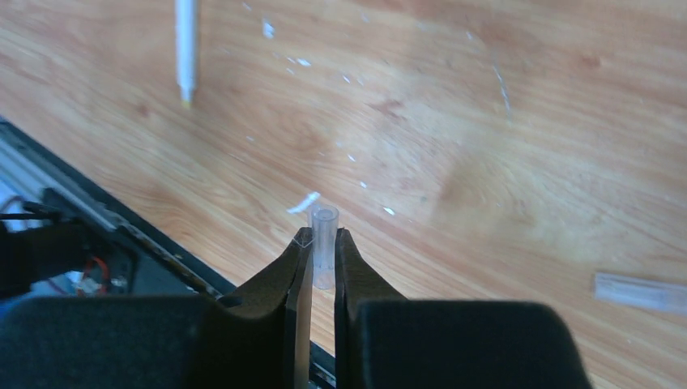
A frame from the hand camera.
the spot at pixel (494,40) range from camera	197mm.
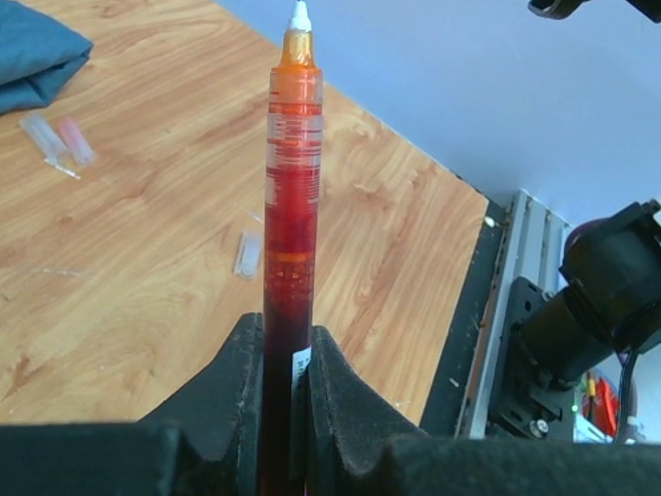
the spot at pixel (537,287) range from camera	579mm.
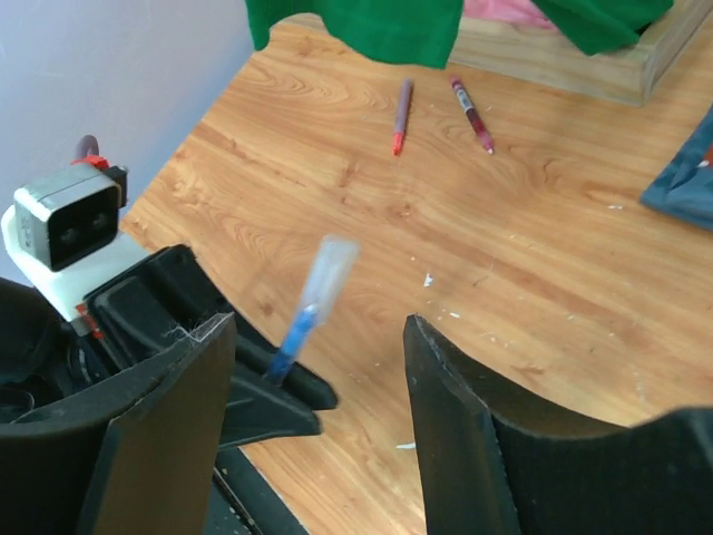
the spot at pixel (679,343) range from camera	326mm.
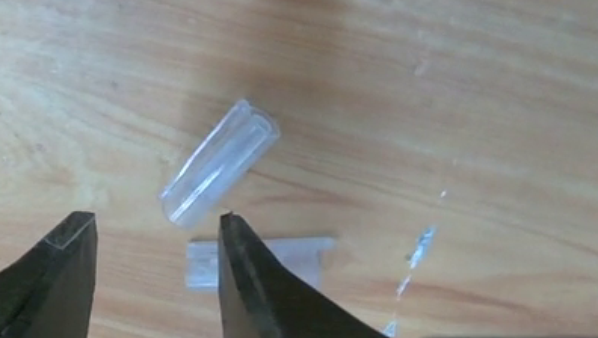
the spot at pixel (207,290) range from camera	207mm.
